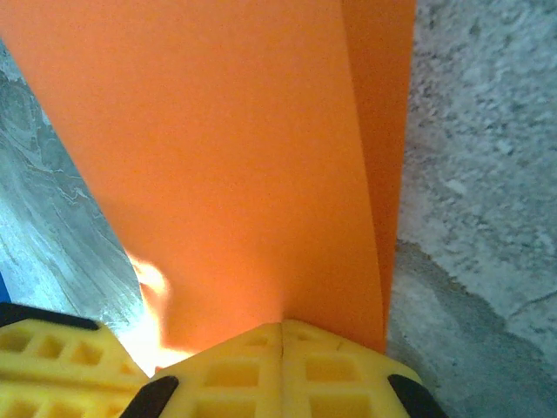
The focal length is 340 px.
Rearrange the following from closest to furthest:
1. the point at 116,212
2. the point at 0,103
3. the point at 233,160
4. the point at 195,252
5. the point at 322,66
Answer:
the point at 322,66, the point at 233,160, the point at 195,252, the point at 116,212, the point at 0,103

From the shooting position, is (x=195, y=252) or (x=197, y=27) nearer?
(x=197, y=27)

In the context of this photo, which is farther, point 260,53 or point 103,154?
point 103,154

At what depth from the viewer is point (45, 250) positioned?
0.202m

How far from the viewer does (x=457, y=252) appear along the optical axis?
61 millimetres

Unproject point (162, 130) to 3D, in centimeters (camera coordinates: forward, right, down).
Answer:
(9.5, -3.3, -2.2)

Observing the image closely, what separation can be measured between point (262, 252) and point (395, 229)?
0.036m

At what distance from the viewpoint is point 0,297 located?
0.951 ft

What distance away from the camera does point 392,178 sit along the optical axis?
0.063 metres

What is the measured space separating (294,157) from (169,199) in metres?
0.050

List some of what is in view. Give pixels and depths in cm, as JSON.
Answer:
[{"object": "paper", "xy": [218, 148], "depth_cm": 8.5}]

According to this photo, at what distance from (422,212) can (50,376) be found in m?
0.127

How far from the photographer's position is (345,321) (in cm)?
8.0

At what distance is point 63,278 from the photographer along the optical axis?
0.639 ft

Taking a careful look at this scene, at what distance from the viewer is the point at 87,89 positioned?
11.1cm

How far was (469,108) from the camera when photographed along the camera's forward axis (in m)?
0.054

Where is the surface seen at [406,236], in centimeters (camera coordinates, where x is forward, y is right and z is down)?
(6.6, 2.5, 0.5)

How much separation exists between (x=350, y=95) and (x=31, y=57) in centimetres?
13.0
